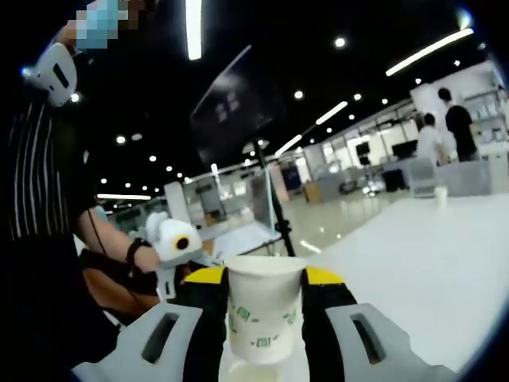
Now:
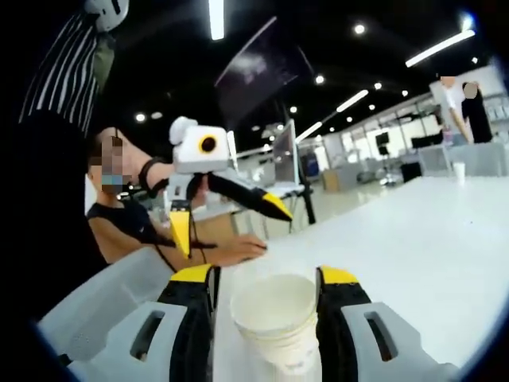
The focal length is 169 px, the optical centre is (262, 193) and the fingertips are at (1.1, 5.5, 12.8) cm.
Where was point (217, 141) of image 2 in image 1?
[189, 238]
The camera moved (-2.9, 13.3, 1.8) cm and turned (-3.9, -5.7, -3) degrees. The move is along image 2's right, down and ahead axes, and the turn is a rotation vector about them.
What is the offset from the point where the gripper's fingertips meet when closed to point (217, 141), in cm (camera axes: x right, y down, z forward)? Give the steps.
Same point in image 1: (189, 238)
Lens distortion: too large to triangulate
Estimated depth ≈ 21.6 cm
Right of the camera ≈ -6.2 cm
Down from the camera ≈ -7.1 cm
Offset = (right, down, depth) - fingertips = (-6.2, -7.1, 21.6) - (1.1, 5.5, 12.8) = (-7.3, -12.6, 8.8) cm
Is that point where the fingertips would close? no
